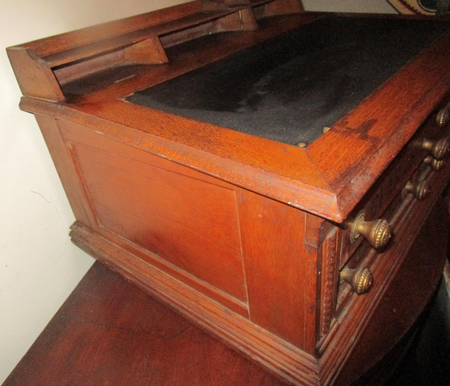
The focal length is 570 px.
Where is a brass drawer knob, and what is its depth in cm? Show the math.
Position in the image: (371, 230)
Edges: (347, 223), (390, 236)
Span in the image = √((390 − 347)² + (236 − 223)²) = 45 px
Physical span ≈ 4.2 cm
Distance = focal length × physical span / span in the image = 570 × 4.2 / 45 = 53.2 cm
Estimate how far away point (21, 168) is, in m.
0.68
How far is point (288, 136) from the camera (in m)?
0.51
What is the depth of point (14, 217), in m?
0.68
